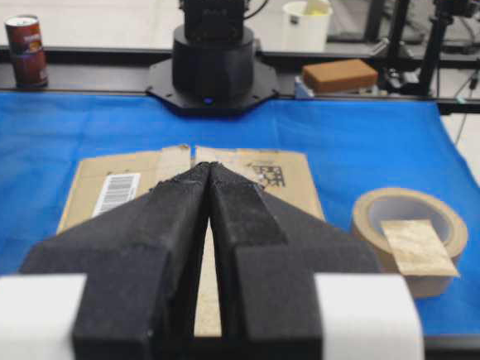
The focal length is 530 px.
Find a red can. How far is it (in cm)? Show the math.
Pixel: (26, 50)
Endpoints: (20, 16), (33, 88)
Span in the image = sqrt((33 - 20)**2 + (88 - 16)**2) = 73 px
True span ~ 11.7 cm
Depth = focal length * true span / span in the image = 530 * 11.7 / 73 = 84.9 cm
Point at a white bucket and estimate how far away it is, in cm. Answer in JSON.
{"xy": [309, 25], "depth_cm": 279.6}
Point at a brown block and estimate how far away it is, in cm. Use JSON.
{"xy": [340, 75], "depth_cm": 83.2}
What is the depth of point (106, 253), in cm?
7.3
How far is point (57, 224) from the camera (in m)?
0.566
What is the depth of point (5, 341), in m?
0.062
